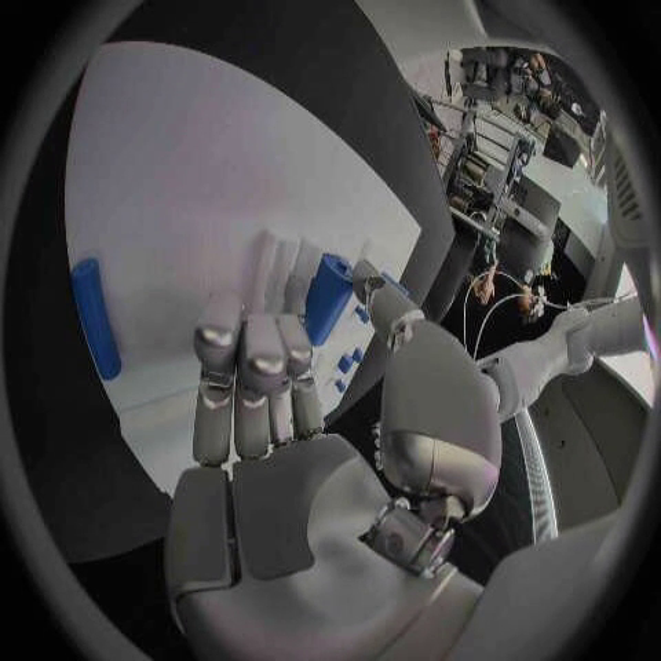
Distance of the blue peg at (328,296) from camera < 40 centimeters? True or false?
true
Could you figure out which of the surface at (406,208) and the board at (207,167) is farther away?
the surface at (406,208)
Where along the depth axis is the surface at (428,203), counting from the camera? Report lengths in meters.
0.257 meters
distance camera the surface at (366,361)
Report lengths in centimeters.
46.8 centimeters
